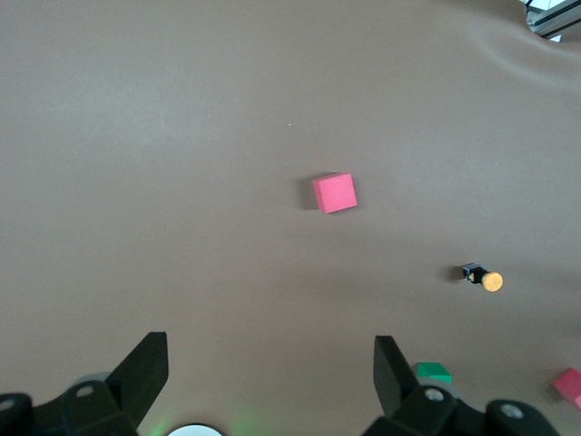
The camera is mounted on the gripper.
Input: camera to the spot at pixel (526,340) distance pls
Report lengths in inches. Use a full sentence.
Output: Seen from the camera, the spot at pixel (526,340) lies at a depth of 31.1 in.
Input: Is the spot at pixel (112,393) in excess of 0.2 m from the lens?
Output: No.
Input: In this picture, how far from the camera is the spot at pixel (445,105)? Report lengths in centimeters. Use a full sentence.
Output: In camera coordinates, the spot at pixel (445,105) has a depth of 68.4 cm.
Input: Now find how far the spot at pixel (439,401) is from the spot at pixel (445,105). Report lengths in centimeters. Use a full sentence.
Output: The estimated distance from the spot at pixel (439,401) to the spot at pixel (445,105) is 69.4 cm.
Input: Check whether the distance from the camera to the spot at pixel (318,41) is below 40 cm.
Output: No.
